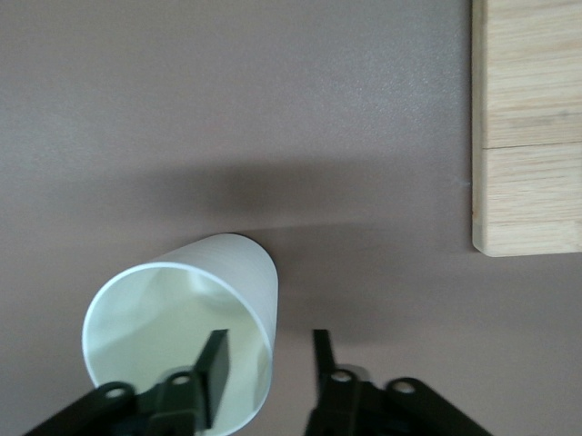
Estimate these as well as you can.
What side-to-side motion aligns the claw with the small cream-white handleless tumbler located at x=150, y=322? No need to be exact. Left 6 cm.
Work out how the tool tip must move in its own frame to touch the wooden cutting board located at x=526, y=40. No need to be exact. Right 12 cm, then up 14 cm, then forward 1 cm.
